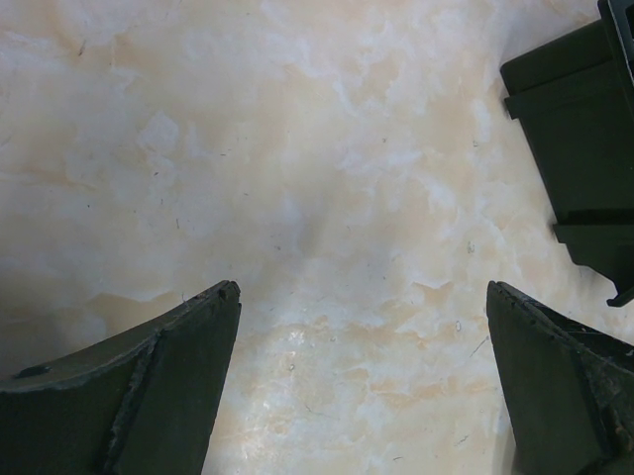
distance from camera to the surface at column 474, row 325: 0.248 meters.
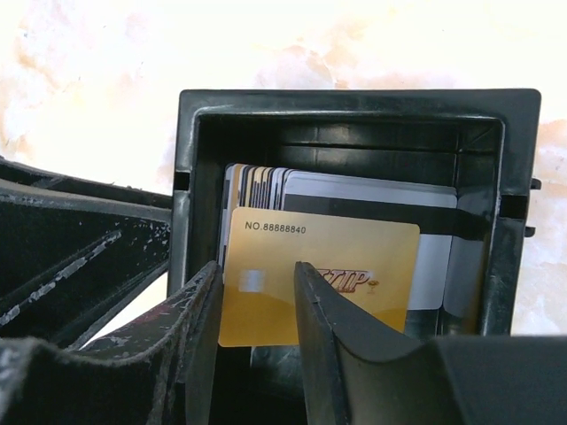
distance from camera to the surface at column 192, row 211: 0.143 meters.
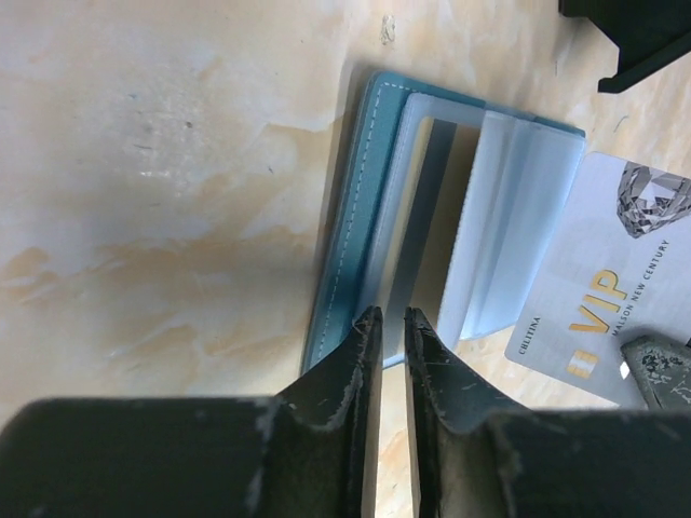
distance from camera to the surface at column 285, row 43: 0.110 meters.
